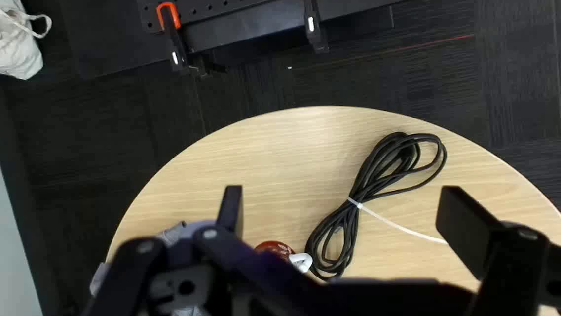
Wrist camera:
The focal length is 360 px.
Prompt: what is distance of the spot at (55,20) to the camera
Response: The depth is 167.4 centimetres.

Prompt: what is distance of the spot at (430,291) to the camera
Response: The depth is 9.4 centimetres.

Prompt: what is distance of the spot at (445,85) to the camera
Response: The depth is 149.3 centimetres.

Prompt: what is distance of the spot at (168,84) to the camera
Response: The depth is 164.5 centimetres.

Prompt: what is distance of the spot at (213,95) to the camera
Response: The depth is 162.7 centimetres.

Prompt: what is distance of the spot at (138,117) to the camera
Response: The depth is 169.4 centimetres.

